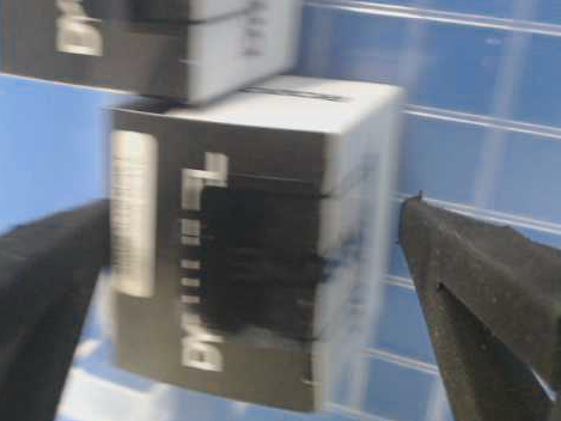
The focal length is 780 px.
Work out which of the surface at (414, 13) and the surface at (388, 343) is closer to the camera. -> The surface at (414, 13).
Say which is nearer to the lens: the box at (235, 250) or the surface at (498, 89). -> The box at (235, 250).
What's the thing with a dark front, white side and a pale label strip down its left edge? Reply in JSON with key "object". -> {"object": "box"}
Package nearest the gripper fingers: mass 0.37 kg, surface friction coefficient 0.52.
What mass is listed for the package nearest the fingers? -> Its listed mass is 0.37 kg.
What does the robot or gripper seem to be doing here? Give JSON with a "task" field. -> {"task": "apparently moving in to grasp a package between the two dark fingers"}
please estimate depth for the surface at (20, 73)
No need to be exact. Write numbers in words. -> Fifteen centimetres.
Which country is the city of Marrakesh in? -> Morocco
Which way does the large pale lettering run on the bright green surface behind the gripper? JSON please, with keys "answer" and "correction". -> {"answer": null, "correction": "The surface behind the gripper is blue with pale grid lines, not green."}
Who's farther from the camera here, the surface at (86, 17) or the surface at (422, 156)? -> The surface at (422, 156).
